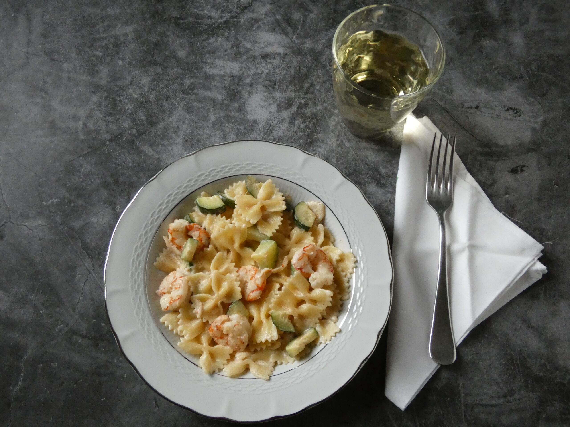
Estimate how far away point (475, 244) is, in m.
0.453
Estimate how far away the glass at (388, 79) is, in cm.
46.4
